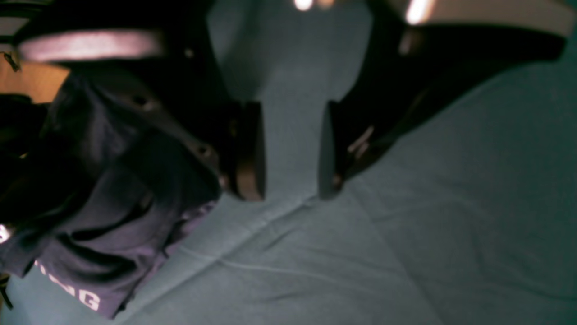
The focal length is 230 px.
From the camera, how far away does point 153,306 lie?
268mm

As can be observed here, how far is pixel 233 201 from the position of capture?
211mm

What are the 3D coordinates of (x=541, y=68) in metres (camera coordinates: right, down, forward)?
(0.139, -0.051, 0.129)

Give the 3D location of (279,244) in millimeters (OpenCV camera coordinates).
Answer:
(-7, 73, 203)

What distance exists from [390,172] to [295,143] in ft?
0.23

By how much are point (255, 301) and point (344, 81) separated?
0.671 feet

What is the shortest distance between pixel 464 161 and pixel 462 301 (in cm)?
9.5

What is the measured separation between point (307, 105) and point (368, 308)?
16.2cm

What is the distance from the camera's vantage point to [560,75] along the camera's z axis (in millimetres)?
126

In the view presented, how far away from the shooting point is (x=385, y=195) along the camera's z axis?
0.17 meters

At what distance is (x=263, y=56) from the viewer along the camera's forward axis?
0.18 m

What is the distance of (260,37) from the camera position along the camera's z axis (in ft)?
0.58

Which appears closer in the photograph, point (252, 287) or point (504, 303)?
point (504, 303)

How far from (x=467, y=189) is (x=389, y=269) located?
0.08m

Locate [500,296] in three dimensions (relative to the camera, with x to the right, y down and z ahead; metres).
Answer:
(0.137, 0.087, 0.155)

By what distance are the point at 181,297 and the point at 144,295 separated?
51 millimetres

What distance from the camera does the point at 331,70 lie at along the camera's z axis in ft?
0.54

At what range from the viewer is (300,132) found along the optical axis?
180mm

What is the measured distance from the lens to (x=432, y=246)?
6.43 inches
